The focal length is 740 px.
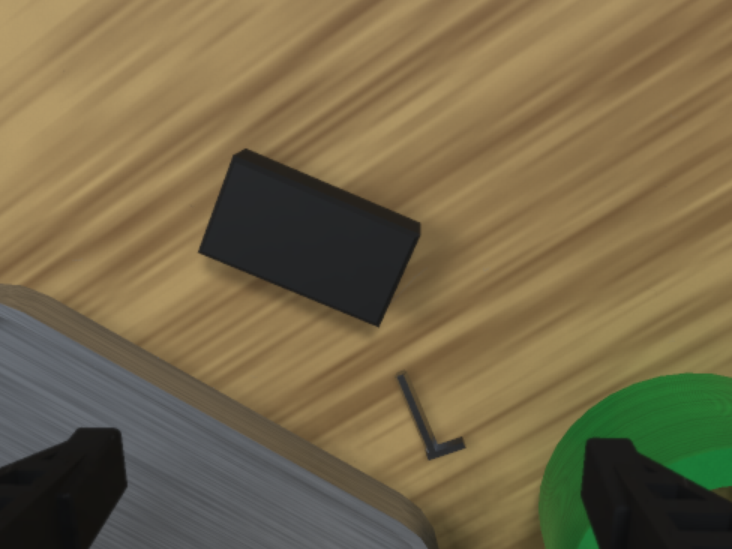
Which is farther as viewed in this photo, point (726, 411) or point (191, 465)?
point (191, 465)

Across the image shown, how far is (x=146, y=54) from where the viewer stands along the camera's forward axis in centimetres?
22.5

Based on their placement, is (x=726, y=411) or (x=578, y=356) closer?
(x=726, y=411)

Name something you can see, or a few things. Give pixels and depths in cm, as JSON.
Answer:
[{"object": "tray", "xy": [183, 477], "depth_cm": 26.3}, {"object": "hex key", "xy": [423, 423], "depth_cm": 24.9}, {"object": "block", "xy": [309, 237], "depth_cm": 21.8}]

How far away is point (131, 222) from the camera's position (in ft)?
0.790

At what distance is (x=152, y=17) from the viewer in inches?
8.74

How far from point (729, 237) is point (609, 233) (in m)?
0.038

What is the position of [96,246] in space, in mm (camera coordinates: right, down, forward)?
(-88, -9, 244)

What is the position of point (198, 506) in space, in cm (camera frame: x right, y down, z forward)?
(-5.9, 8.2, 26.6)

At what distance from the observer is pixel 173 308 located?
0.248 metres

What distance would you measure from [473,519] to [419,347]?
0.225 ft

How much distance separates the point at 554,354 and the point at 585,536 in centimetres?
5.9

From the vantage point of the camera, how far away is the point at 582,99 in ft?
0.719

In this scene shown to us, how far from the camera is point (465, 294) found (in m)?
0.239

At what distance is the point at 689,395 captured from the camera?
0.227 m

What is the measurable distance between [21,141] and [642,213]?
0.197m

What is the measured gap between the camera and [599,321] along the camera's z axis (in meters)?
0.239
